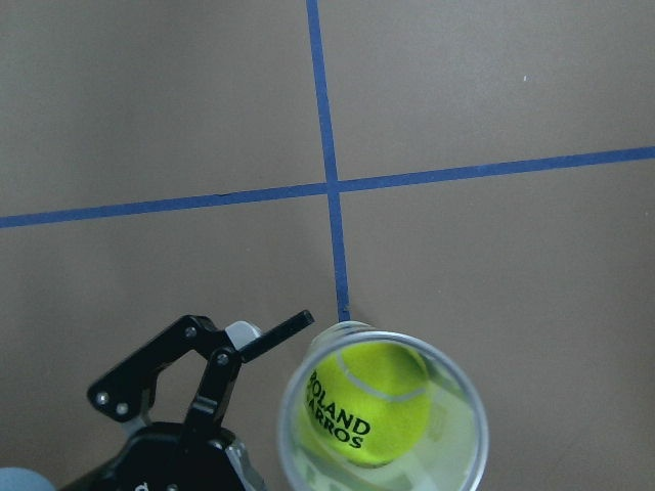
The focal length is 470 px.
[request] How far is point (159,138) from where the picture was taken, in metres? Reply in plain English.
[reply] Relative to the camera, point (159,138) sits at a depth of 0.424 metres.
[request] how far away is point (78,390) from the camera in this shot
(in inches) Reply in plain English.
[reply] The depth of point (78,390) is 15.9 inches.
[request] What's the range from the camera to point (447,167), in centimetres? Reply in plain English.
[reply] Looking through the camera, point (447,167) is about 40.1 centimetres away.
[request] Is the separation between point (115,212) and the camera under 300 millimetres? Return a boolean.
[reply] False
